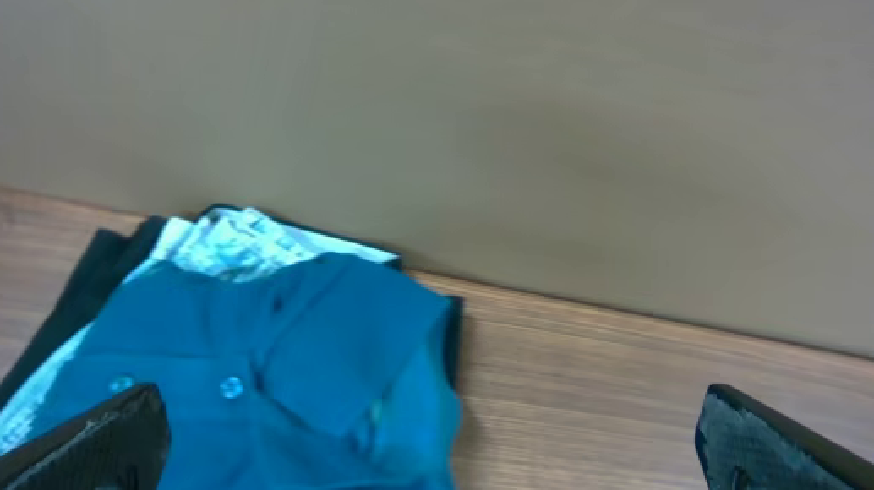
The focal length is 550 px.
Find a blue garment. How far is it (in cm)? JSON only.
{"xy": [291, 359], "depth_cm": 31.0}
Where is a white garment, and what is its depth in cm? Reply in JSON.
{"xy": [235, 247], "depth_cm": 39.4}
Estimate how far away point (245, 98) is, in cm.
34.0
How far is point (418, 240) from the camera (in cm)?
44.8
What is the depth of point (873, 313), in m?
0.449
